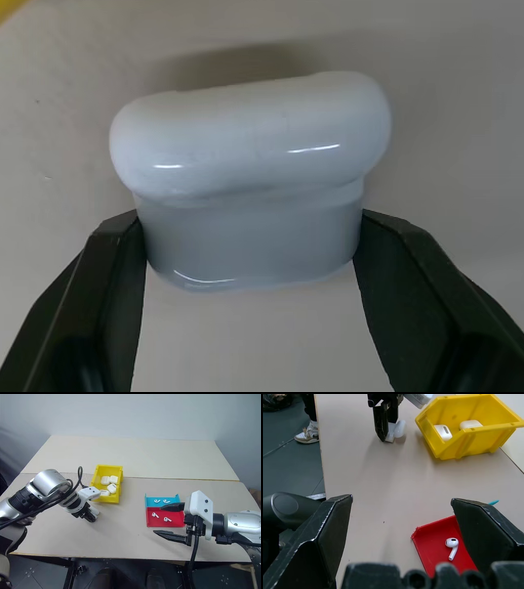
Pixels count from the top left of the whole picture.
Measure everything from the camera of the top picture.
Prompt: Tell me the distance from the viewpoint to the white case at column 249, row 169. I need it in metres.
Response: About 0.071 m.

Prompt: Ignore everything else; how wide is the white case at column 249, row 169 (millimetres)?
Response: About 47 mm.

